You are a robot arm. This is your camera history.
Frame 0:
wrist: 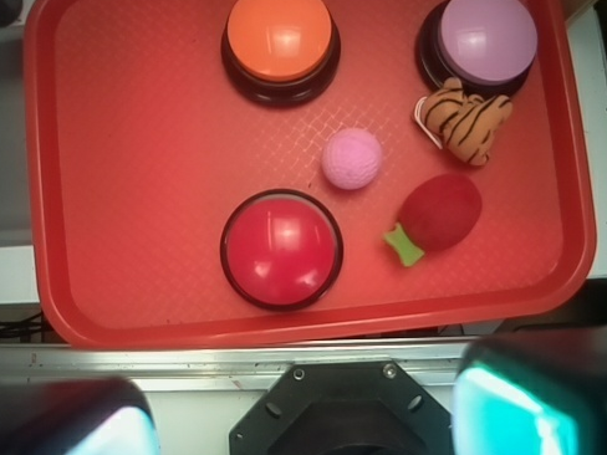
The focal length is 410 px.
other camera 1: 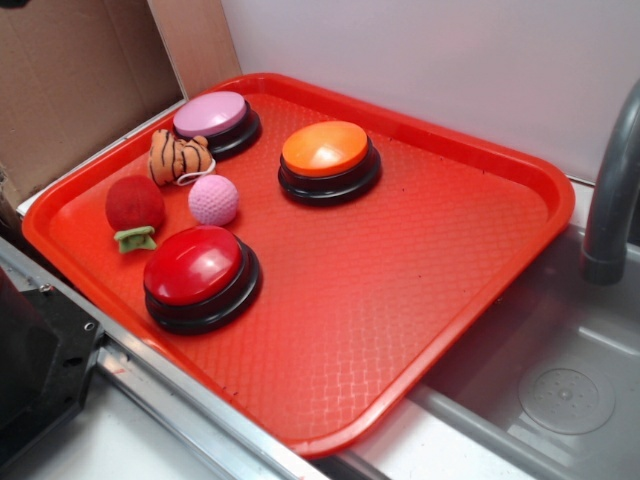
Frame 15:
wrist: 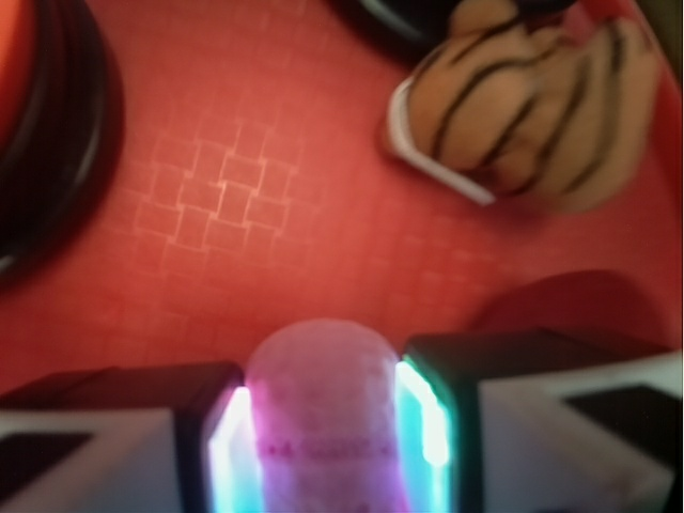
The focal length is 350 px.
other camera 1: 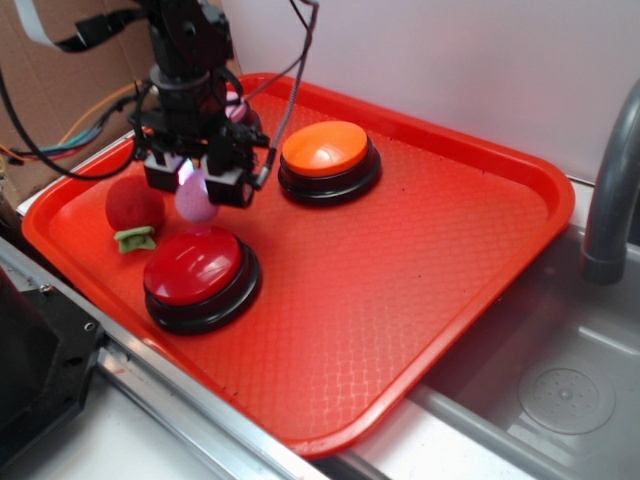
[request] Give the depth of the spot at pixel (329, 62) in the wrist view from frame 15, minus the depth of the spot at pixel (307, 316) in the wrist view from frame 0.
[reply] -19.4 cm.
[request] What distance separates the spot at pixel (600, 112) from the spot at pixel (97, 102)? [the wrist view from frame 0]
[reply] 39.5 cm.
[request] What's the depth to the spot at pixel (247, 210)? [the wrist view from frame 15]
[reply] 9.0 cm.
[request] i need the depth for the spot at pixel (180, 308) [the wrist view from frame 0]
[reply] 29.4 cm.
